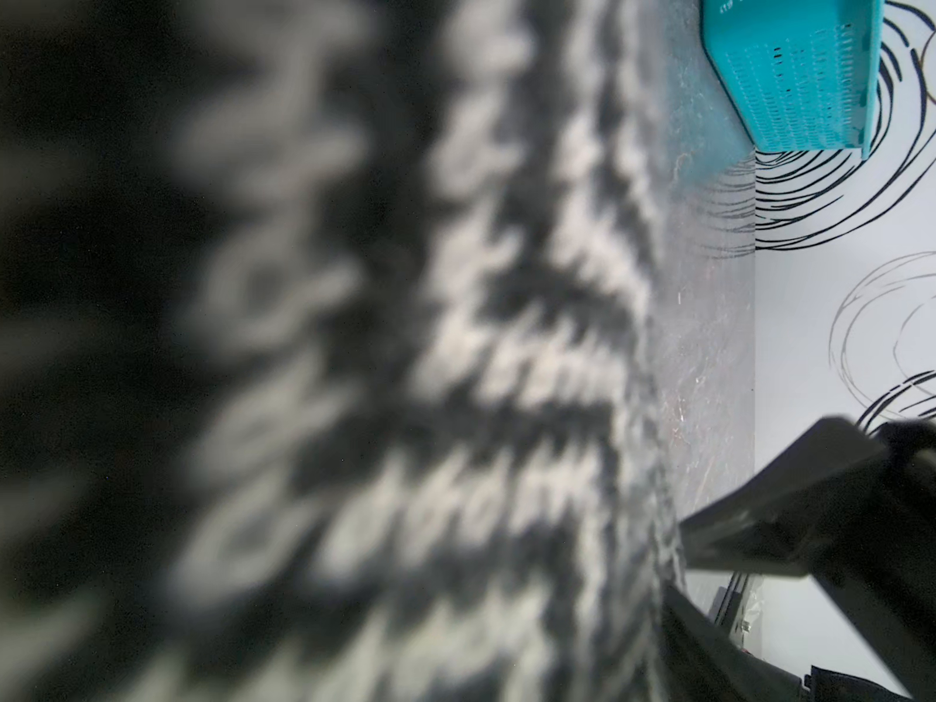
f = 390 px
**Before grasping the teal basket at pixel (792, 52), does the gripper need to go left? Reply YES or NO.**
NO

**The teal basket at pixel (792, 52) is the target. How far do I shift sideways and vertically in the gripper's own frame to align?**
right by 25 centimetres; up by 15 centimetres

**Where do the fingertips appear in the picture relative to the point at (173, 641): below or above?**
above

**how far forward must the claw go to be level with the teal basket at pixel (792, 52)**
30 centimetres

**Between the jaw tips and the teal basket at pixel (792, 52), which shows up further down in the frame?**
the jaw tips

